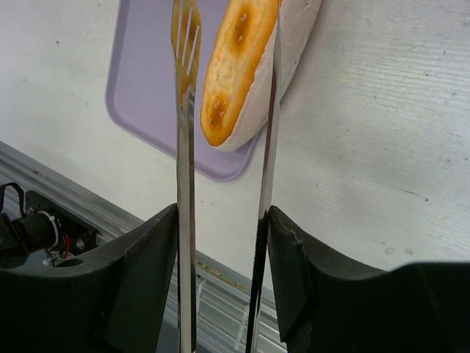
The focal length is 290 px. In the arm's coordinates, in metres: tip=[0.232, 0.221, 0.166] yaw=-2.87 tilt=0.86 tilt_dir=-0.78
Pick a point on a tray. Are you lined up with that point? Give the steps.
Tray: at (141, 79)
Where the gripper would land if lowered straight down: (308, 175)
Gap right in the image ≈ -0.210 m
Gap up in the image ≈ 0.105 m
Image right, in the arm's axes = (cos(yaw), sin(yaw)) = (cos(-2.87), sin(-2.87)) = (-0.963, -0.268)
Image up, in the arm's axes = (-sin(yaw), cos(yaw)) = (0.268, -0.963)
Move = gap right * image right + gap up * image up = -0.210 * (-0.963, -0.268) + 0.105 * (0.268, -0.963) = (0.230, -0.045) m
Target = tip + move = (0.232, 0.221) + (0.230, -0.045) = (0.462, 0.176) m
Distance to move = sqrt(0.230^2 + (-0.045)^2) = 0.234 m
Lined up (within 0.02 m)? 0.234 >= 0.02, so no
